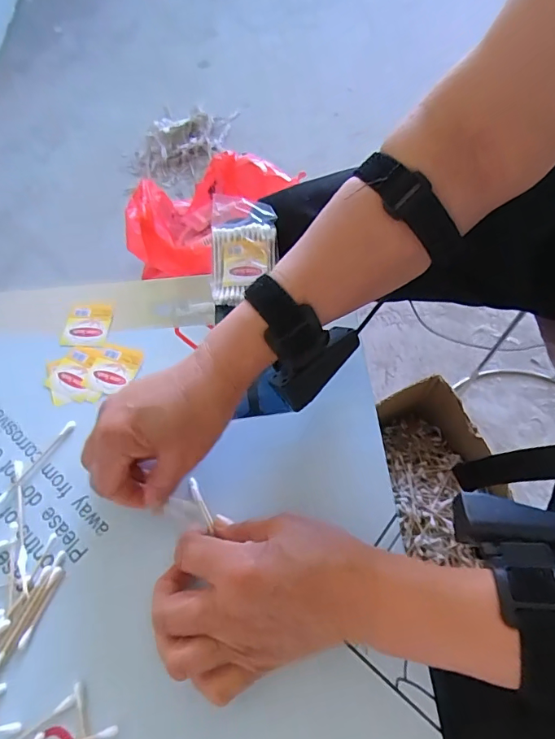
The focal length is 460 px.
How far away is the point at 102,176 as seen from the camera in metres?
1.172

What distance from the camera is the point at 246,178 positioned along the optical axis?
2.831ft

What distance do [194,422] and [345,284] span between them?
0.127 m

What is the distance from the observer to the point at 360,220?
0.886 feet

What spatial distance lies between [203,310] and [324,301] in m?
0.158

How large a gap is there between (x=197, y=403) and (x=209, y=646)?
13.3 cm

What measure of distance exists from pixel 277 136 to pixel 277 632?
53.32 inches

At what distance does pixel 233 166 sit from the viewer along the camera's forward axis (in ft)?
2.806

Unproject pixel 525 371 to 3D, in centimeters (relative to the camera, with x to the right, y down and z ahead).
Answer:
(46.6, 0.1, 85.2)

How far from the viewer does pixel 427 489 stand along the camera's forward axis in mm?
679

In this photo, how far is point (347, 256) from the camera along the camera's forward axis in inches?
10.80

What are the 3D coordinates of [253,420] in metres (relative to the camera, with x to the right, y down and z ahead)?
(-0.019, 0.039, 0.358)

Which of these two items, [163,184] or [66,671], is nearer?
[66,671]

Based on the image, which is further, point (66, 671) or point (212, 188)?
point (212, 188)

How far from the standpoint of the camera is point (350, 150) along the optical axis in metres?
1.533

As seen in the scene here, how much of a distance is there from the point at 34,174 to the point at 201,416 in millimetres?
1226

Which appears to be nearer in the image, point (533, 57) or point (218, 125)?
point (533, 57)

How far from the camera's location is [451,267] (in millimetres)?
384

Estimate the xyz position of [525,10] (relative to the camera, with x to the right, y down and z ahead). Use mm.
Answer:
(116, -169, 202)

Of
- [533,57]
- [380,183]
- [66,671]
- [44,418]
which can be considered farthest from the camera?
[44,418]

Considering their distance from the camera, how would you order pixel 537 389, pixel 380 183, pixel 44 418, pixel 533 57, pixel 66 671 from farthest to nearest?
pixel 537 389, pixel 44 418, pixel 66 671, pixel 380 183, pixel 533 57

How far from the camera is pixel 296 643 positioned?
0.263 metres

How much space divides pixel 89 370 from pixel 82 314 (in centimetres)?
6.1
